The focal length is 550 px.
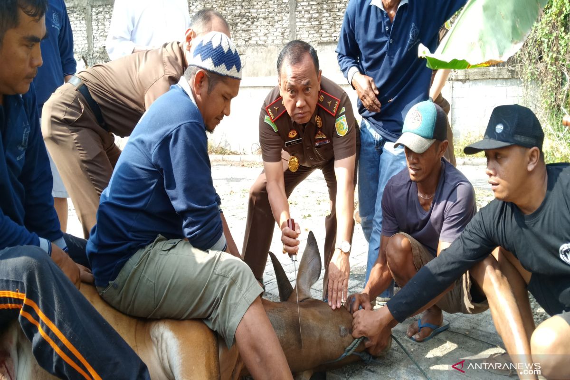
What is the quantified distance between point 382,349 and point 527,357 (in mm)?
998

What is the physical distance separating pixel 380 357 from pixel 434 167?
139 centimetres

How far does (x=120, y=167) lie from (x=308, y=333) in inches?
62.2

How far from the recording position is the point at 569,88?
1070cm

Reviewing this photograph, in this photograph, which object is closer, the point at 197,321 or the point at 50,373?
the point at 50,373

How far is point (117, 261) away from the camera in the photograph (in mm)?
2998

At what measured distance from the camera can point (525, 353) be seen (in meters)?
3.01

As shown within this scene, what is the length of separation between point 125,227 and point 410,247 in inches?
76.5

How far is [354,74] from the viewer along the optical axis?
477 cm

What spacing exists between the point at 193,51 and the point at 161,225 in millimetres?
1037

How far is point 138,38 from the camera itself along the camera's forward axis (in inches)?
199

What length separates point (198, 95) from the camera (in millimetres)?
3160

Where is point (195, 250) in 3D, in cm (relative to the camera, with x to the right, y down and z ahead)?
(-49, 33, 301)

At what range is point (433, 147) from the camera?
3873 millimetres

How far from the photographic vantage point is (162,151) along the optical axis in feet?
9.58

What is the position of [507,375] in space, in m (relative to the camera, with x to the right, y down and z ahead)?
(1.37, 1.15, 3.39)

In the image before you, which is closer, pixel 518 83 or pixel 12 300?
pixel 12 300

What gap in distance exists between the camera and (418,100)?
458 cm

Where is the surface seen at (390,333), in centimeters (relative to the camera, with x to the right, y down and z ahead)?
(71, 96, 370)

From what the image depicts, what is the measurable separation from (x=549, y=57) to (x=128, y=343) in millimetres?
10726

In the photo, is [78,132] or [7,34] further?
[78,132]

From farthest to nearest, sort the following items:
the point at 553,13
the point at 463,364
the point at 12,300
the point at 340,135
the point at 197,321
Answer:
the point at 553,13 > the point at 340,135 > the point at 463,364 > the point at 197,321 > the point at 12,300

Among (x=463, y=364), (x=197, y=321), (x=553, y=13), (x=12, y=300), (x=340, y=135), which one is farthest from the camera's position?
(x=553, y=13)
